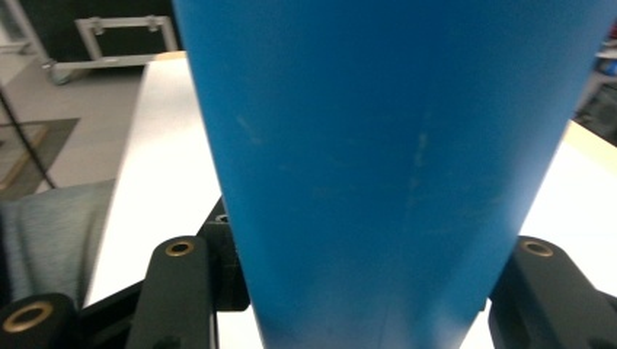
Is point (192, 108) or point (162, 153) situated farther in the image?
point (192, 108)

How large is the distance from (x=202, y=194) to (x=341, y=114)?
286 millimetres

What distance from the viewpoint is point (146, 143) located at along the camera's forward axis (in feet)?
1.177

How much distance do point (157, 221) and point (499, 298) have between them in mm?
269

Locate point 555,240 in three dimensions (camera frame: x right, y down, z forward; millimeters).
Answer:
(215, 58, 273)

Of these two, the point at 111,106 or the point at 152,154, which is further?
the point at 111,106

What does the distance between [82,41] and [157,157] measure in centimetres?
208.3

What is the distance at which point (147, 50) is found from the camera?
1.932 meters

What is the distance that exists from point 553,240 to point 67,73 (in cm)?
245.2

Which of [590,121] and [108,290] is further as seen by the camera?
[590,121]

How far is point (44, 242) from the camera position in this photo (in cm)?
35.8

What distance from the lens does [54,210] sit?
1.245 ft

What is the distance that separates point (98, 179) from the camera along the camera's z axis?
1266mm

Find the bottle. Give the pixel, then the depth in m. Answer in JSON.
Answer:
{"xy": [386, 146], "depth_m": 0.039}

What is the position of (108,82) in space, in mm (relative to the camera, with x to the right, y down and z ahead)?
(-1227, -566, 1931)

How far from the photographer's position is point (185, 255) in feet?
0.239

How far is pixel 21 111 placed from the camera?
5.469ft

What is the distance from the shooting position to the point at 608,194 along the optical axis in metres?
0.319
